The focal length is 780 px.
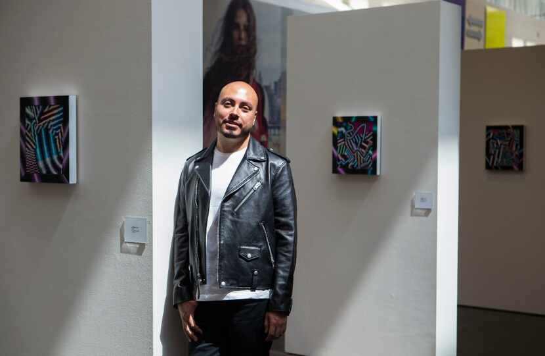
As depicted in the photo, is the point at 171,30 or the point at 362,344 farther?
the point at 362,344

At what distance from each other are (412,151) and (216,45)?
4.22 meters

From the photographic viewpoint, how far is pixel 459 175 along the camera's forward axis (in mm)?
9969

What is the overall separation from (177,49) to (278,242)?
1141 mm

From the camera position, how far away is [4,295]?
15.5ft

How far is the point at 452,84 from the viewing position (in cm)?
677

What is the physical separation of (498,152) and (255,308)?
21.9 ft

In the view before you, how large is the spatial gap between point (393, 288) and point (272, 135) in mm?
4539

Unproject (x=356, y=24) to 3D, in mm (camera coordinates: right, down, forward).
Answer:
(758, -1381, 6996)

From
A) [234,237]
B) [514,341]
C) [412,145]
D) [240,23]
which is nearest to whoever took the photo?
[234,237]

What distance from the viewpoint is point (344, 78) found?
23.4 ft

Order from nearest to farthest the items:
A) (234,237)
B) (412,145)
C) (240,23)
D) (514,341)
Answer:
1. (234,237)
2. (412,145)
3. (514,341)
4. (240,23)

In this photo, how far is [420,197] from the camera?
6789 millimetres

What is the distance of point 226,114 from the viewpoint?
376 centimetres

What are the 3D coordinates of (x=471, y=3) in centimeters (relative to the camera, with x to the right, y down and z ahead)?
(368, -321, 1436)

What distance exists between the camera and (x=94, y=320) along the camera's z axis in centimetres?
428

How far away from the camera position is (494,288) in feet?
32.8

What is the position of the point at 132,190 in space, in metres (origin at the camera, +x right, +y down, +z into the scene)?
(-0.73, 0.06, 4.05)

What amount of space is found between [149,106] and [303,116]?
357 centimetres

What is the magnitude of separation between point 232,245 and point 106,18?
55.7 inches

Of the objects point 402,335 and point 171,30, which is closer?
point 171,30

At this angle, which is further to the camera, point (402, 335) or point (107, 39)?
point (402, 335)

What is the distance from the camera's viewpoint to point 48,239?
4.47 meters
